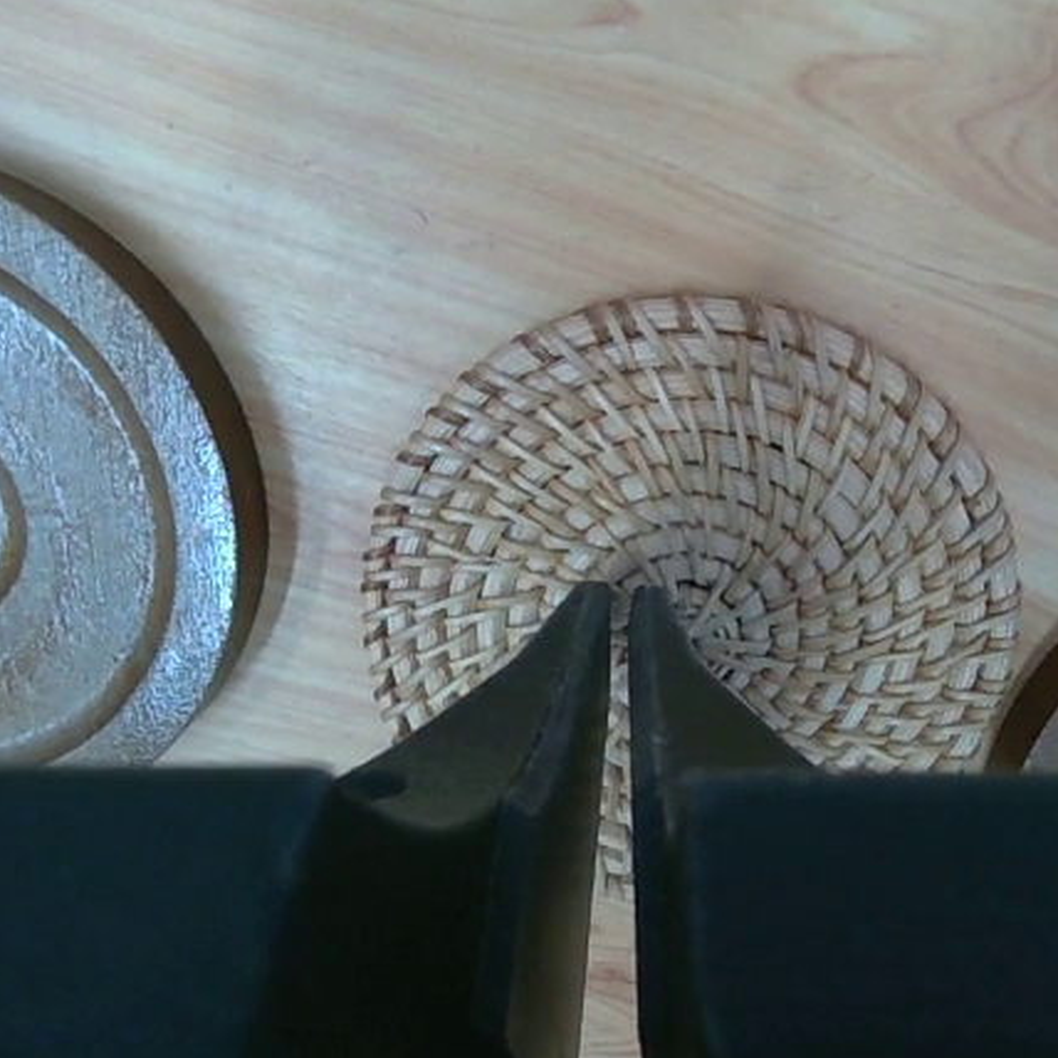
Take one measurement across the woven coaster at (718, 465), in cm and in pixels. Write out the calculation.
True span ≈ 10.2 cm
Opposite edges: (381, 503), (1013, 549)
Span in pixels = √((1013 − 381)² + (549 − 503)²) = 634 px
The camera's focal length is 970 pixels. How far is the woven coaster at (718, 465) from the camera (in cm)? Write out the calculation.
Depth = focal length × true span ÷ span in pixels = 970 × 10.2 ÷ 634 = 15.6 cm
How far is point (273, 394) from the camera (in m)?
0.150
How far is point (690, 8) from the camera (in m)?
0.135
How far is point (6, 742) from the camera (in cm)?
15.5
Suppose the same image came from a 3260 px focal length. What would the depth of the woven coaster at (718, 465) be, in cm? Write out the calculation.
Depth = focal length × true span ÷ span in pixels = 3260 × 10.2 ÷ 634 = 52.4 cm
